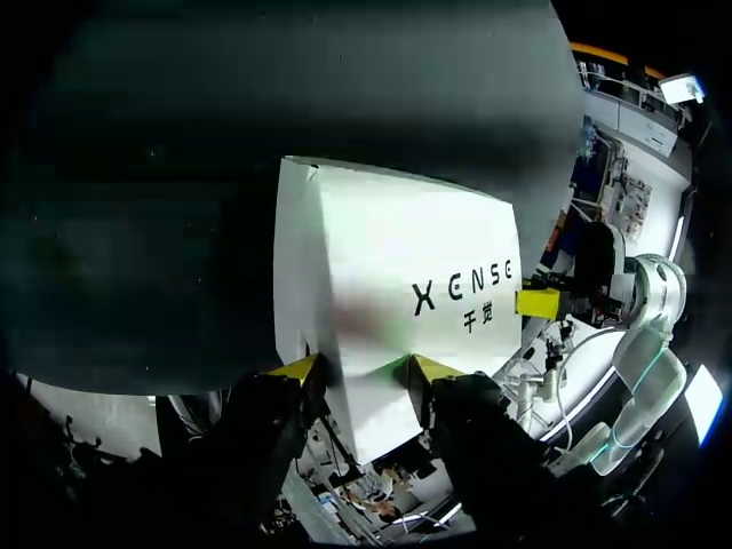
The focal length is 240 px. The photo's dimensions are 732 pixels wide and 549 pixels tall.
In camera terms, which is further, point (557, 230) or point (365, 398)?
point (557, 230)

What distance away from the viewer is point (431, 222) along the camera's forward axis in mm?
121

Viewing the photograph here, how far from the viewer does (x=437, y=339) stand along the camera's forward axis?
0.125m

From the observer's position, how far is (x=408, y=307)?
0.113m

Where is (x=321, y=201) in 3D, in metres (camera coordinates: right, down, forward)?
(-0.017, -0.025, 0.086)

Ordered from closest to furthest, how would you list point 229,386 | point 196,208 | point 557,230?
point 196,208, point 229,386, point 557,230

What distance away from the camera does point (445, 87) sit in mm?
140

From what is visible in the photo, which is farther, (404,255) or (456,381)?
(404,255)

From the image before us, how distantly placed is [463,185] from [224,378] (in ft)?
0.896

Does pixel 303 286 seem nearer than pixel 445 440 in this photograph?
No

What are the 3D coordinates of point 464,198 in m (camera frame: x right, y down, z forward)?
(0.061, -0.044, 0.138)

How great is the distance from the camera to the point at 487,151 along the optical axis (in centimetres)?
20.3

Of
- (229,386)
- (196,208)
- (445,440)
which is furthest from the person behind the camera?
(229,386)

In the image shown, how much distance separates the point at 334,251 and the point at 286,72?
0.323 ft

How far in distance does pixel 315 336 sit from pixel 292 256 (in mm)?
39

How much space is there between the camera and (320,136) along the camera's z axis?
119 millimetres

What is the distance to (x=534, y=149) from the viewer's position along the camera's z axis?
25.9cm

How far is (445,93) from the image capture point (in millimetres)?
143

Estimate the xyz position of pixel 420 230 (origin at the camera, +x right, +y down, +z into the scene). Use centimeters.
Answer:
(2.6, -1.9, 11.6)

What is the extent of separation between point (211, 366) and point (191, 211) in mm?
121

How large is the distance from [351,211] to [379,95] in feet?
0.296

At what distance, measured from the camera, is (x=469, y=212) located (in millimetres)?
141

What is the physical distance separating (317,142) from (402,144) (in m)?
0.061
